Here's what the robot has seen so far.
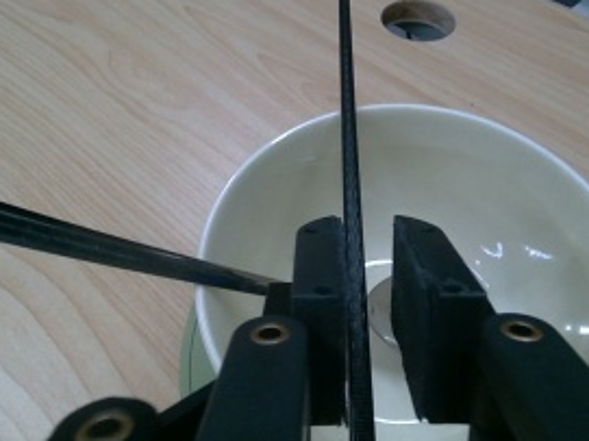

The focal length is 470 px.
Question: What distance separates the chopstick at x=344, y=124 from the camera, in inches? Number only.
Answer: 6.0

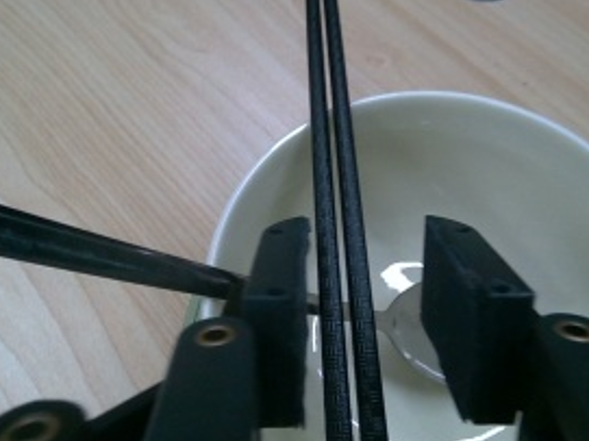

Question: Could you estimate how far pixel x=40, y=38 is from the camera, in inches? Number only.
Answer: 9.5

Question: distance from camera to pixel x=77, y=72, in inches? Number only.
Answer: 9.1

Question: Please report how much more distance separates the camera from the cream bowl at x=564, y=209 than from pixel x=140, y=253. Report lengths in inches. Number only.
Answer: 1.6

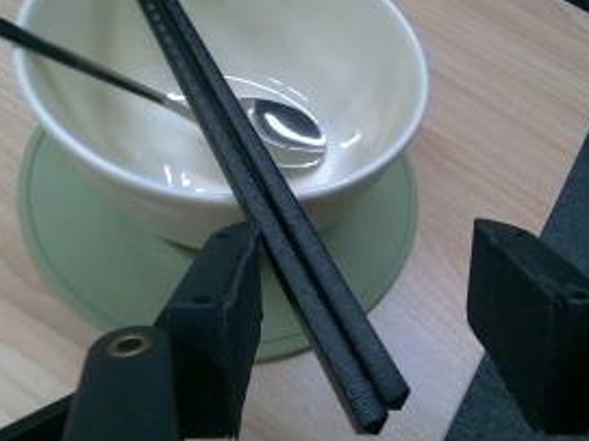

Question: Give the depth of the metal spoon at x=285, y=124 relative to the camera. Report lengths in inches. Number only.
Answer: 7.2

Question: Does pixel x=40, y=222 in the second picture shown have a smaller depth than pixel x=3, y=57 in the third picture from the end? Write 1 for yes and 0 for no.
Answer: 1

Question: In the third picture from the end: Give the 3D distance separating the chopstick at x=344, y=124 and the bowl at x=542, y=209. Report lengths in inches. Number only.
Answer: 2.8

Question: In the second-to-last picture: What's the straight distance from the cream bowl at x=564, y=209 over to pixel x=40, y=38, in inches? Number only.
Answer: 9.8

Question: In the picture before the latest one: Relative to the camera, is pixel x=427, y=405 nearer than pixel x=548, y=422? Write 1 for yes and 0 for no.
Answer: 0

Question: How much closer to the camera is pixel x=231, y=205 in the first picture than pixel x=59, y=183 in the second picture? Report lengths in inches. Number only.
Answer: 2.4

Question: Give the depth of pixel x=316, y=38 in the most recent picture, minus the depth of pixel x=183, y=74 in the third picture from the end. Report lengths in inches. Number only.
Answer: -3.7

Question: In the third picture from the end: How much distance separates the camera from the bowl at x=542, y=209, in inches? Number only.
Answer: 6.0

